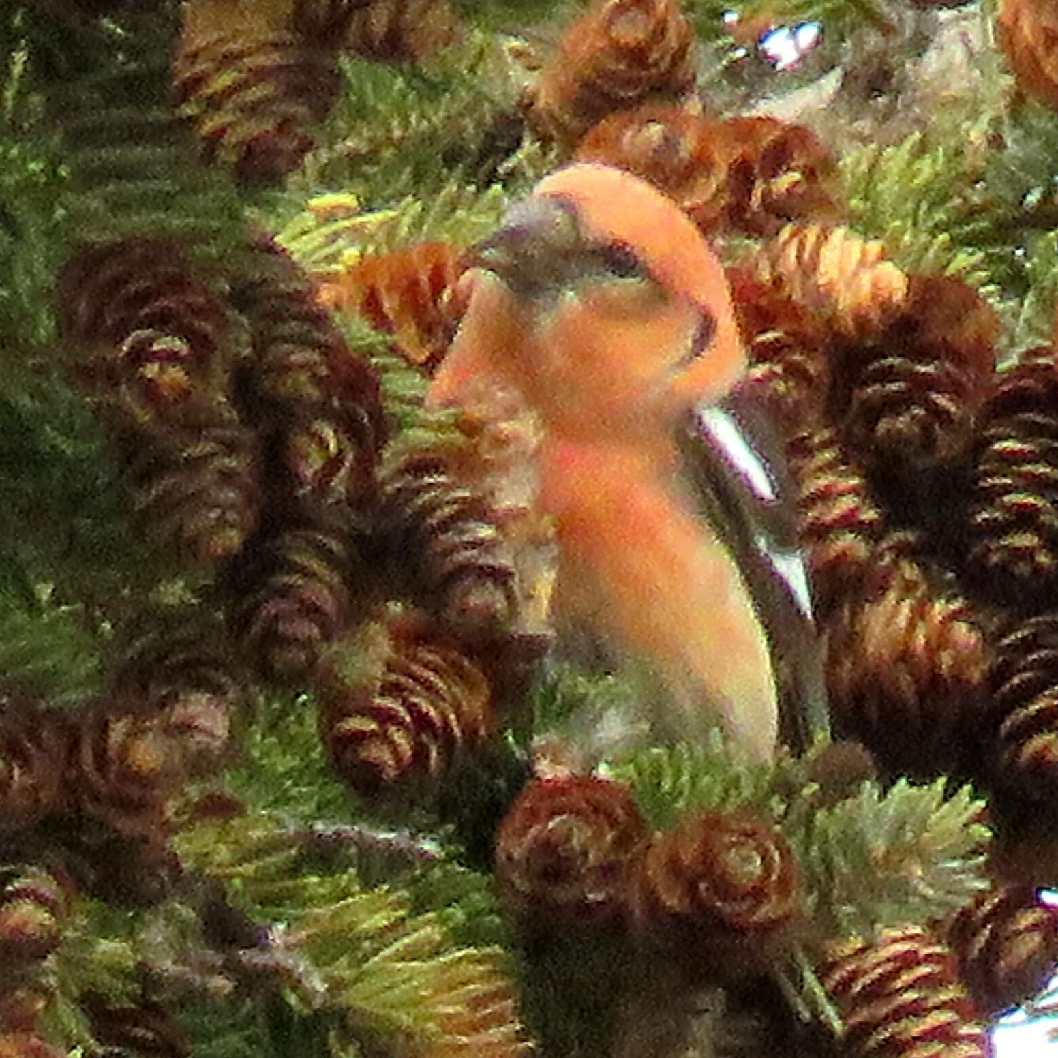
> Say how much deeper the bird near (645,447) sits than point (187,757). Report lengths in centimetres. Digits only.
12.4
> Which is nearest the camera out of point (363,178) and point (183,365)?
point (183,365)
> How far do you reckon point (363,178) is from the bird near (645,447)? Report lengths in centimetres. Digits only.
7.7
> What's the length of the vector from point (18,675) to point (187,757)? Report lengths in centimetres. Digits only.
2.3
